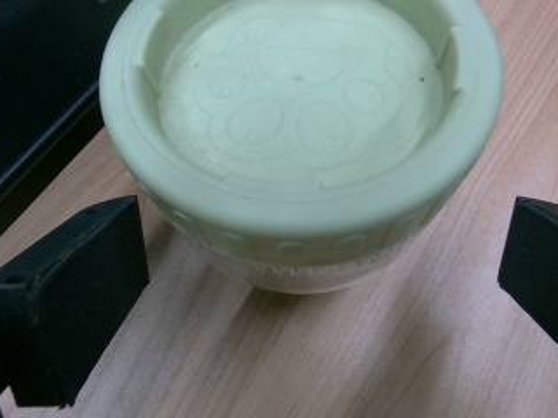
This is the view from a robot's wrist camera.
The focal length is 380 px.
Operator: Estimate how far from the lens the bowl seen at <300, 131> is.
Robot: approximately 3.1 inches
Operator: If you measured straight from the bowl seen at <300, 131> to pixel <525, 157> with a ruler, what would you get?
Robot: approximately 4.4 inches
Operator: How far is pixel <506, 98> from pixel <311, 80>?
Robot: approximately 4.5 inches
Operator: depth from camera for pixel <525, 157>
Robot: approximately 5.6 inches
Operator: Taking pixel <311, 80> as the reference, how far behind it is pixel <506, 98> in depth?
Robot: approximately 2.8 inches
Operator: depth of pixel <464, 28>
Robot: approximately 2.9 inches
